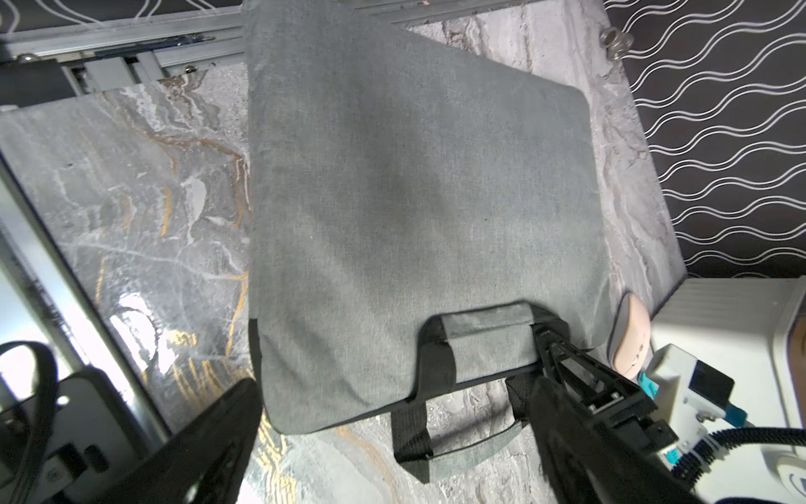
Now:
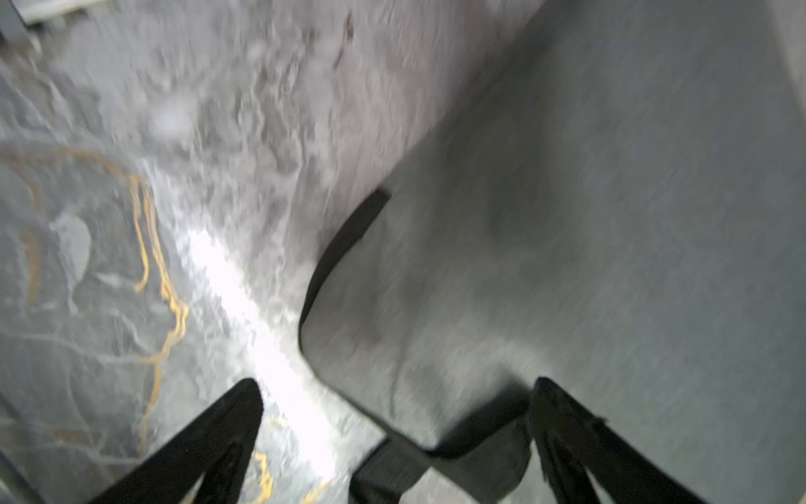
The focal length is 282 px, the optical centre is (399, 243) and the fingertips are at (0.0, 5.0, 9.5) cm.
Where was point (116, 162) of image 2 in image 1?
[226, 147]
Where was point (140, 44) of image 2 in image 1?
[245, 82]
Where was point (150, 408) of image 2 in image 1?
[237, 314]
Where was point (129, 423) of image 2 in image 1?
[221, 326]
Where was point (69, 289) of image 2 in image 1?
[189, 226]
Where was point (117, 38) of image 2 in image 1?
[232, 79]
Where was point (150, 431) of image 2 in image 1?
[235, 333]
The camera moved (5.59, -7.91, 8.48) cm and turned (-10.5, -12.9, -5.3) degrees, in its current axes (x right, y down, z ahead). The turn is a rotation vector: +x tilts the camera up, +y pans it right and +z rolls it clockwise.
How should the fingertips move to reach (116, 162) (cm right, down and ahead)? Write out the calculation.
Same point in image 1: (226, 147)
Lens distortion: small
Corrected for the turn = (226, 147) rotated by (10.5, 12.9, 5.3) degrees = (305, 86)
Shift in x = 305 - 116 = 189 px
Pixels from centre = 305 - 399 = -94 px
Depth = (focal length × move right - pixels from centre × move ahead) / shift = (282 × 5.59 - (-94) × 8.48) / 189 = (1576.38 - (-797.12)) / 189 = 2373.5 / 189 = 12.6 cm
Right of the camera ≈ -12.7 cm
Down from the camera ≈ -3.4 cm
Offset = (right, down, depth) - fingertips = (-12.7, -3.4, 12.6) - (0.0, 5.0, 9.5) = (-12.7, -8.4, 3.1) cm
Between the fingers? no
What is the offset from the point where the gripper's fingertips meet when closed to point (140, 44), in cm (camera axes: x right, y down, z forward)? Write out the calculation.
Same point in image 1: (245, 82)
Lens distortion: small
Corrected for the turn = (245, 82) rotated by (10.5, 12.9, 5.3) degrees = (323, 12)
Shift in x = 323 - 140 = 183 px
Pixels from centre = 323 - 399 = -76 px
Depth = (focal length × move right - pixels from centre × move ahead) / shift = (282 × 5.59 - (-76) × 8.48) / 183 = (1576.38 - (-644.48)) / 183 = 2220.86 / 183 = 12.1 cm
Right of the camera ≈ -11.1 cm
Down from the camera ≈ -8.0 cm
Offset = (right, down, depth) - fingertips = (-11.1, -8.0, 12.1) - (0.0, 5.0, 9.5) = (-11.1, -13.0, 2.6) cm
Between the fingers? no
